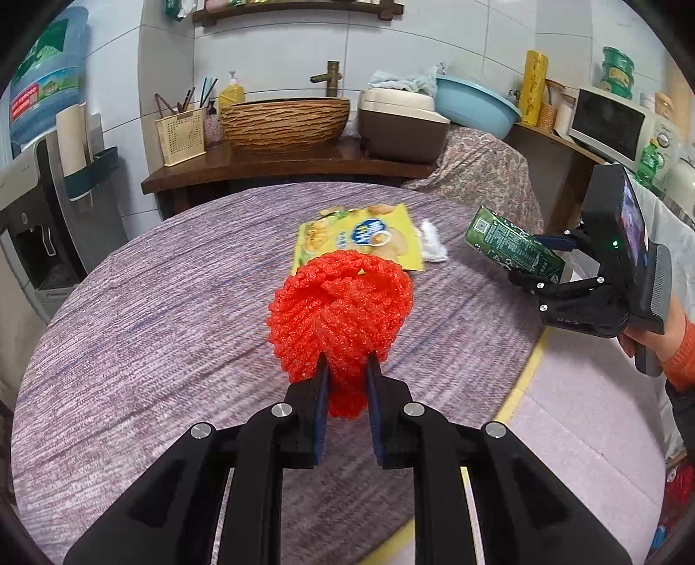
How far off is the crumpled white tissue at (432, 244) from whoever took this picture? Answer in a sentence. In this image, the depth of the crumpled white tissue at (432, 244) is roughly 269 mm.
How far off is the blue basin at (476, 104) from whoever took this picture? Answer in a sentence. In this image, the depth of the blue basin at (476, 104) is roughly 572 mm.
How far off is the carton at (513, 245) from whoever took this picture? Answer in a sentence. In this image, the depth of the carton at (513, 245) is roughly 230 mm.
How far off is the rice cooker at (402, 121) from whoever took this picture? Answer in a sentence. In this image, the depth of the rice cooker at (402, 121) is roughly 518 mm.
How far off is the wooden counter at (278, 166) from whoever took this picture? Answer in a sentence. In this image, the depth of the wooden counter at (278, 166) is roughly 579 mm.
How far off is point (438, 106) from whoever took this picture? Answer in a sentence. In this image, the depth of point (438, 106) is roughly 653 mm.
